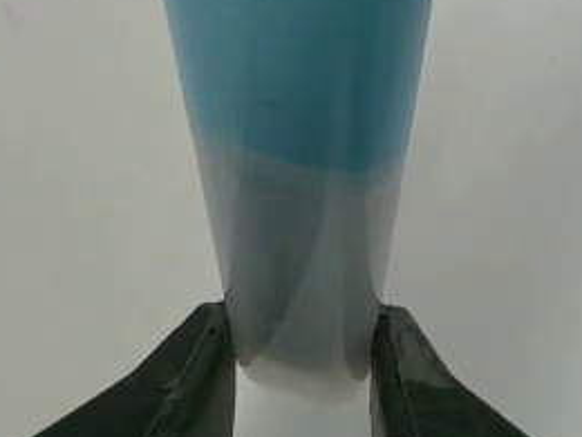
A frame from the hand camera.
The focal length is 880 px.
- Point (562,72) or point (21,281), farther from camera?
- point (21,281)
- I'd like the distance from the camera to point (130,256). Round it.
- 0.34 m
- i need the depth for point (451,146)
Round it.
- 0.29 m
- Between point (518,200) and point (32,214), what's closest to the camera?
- point (518,200)
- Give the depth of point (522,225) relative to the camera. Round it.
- 0.29 m
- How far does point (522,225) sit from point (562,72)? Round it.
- 0.05 m
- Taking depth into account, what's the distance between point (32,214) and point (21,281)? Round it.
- 0.03 m
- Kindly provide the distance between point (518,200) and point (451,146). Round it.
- 0.03 m
